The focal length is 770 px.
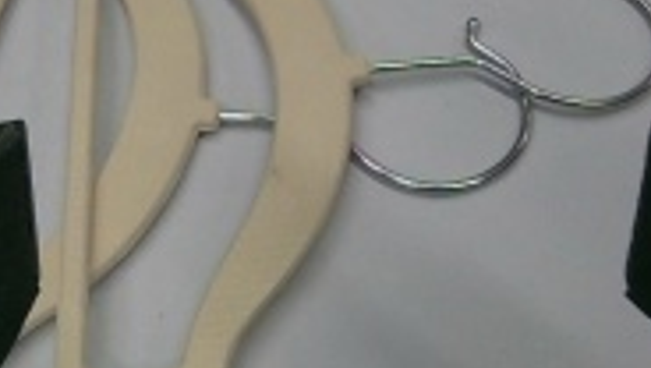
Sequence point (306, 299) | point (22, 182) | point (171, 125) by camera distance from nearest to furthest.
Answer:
point (22, 182), point (306, 299), point (171, 125)

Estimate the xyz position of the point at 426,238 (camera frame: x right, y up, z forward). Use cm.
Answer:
(2.2, -1.2, 17.8)

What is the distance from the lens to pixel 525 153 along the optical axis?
0.614 feet

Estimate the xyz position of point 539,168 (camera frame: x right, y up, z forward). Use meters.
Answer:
(0.050, 0.004, 0.185)

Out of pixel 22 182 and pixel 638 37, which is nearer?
pixel 22 182

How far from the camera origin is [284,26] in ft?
0.68

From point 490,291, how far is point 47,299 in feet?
0.32

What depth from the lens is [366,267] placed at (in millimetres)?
175

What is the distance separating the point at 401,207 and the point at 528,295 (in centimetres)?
3.3

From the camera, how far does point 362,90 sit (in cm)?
19.9

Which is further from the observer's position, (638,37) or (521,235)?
(638,37)

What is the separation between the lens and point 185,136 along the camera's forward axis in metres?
0.19

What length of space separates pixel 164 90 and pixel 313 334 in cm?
7.5

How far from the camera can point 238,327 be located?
167 millimetres

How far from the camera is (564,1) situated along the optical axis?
209mm

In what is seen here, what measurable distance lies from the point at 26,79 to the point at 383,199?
0.10 m

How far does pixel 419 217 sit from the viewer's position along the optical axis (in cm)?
18.0
